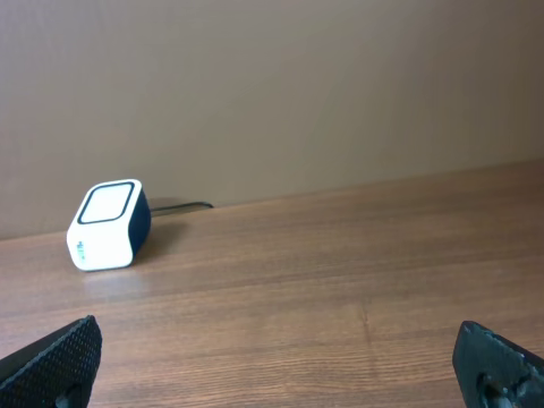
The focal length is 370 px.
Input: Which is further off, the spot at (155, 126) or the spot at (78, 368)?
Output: It would be the spot at (155, 126).
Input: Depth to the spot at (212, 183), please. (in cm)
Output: Depth: 63.1 cm.
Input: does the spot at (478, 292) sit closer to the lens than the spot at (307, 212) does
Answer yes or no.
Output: Yes
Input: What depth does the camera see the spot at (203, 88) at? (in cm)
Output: Maybe 56.3 cm.
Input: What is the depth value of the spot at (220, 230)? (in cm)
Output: Somewhere near 56.1 cm.
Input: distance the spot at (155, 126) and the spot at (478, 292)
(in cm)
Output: It's about 49.9 cm.
